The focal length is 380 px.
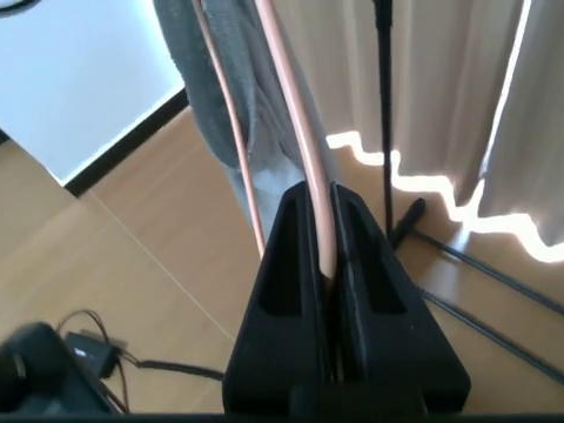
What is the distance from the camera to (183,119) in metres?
1.770

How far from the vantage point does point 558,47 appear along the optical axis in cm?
67.0

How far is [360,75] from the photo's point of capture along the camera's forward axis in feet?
3.359

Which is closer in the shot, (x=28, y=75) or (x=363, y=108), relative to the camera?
(x=363, y=108)

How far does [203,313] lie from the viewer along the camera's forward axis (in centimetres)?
124.5

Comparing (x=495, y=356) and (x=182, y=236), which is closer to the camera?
(x=495, y=356)

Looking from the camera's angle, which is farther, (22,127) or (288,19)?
(22,127)

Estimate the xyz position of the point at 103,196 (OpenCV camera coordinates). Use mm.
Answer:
(-753, -62, 1648)

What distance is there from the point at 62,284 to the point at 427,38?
1456 mm

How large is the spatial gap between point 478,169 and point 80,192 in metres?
1.578

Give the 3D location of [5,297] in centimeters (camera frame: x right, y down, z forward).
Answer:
(-107.2, 33.5, 150.5)

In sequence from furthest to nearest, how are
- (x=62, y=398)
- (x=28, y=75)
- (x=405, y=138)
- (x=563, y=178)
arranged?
(x=28, y=75) → (x=405, y=138) → (x=563, y=178) → (x=62, y=398)

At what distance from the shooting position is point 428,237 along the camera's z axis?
45.92 inches

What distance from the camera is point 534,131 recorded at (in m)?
0.837

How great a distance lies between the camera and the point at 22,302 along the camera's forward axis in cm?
146.6

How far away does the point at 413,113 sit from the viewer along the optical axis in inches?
41.42

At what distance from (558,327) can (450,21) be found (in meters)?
0.792

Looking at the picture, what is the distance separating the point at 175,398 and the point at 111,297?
456 millimetres

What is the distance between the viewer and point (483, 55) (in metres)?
0.778

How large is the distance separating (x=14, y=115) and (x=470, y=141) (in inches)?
63.96

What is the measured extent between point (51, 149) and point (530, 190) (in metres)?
1.787

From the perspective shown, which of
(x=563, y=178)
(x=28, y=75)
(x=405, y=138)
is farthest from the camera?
(x=28, y=75)

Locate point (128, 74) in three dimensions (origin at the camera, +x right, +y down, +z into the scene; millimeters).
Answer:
(-697, -625, 1766)
